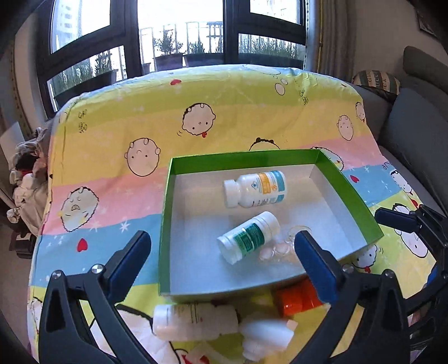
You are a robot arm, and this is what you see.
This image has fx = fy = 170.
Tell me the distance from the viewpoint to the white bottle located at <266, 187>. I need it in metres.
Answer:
I'd say 0.247 m.
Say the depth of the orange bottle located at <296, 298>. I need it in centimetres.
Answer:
The camera is 13.8 cm from the orange bottle located at <296, 298>.
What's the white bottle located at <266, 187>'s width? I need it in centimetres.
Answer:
Looks like 4.8 cm.
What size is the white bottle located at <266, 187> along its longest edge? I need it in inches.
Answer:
It's 3.7 in long.
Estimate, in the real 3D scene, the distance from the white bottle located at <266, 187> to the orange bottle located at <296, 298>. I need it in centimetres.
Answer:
Roughly 15.8 cm.
